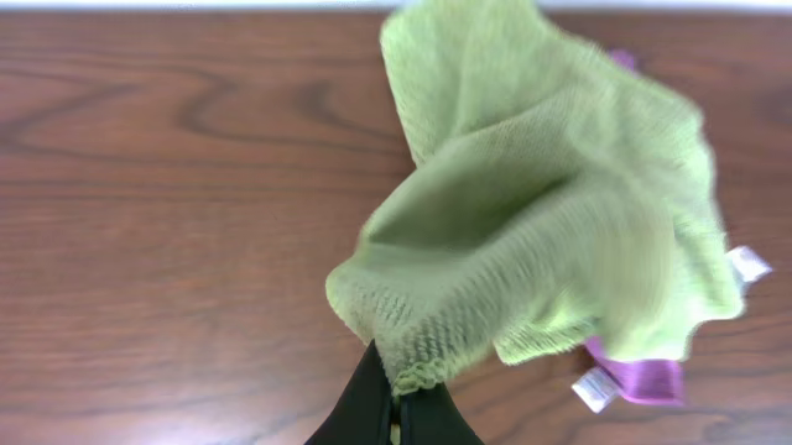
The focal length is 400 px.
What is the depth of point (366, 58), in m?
0.324
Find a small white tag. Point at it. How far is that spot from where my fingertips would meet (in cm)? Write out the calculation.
Where the fingertips would meet: at (391, 367), depth: about 9.5 cm
Small white tag: at (595, 387), depth: about 27.8 cm
Ahead = object depth - fingertip depth = 27.8 - 9.5 = 18.3 cm
Right of the fingertips: about 14.2 cm
Down from the fingertips: about 8.2 cm
Straight-line distance = sqrt(ahead^2 + right^2 + down^2) = sqrt(18.3^2 + 14.2^2 + 8.2^2) = 24.6 cm
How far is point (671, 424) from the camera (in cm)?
29.3
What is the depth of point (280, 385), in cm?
28.2
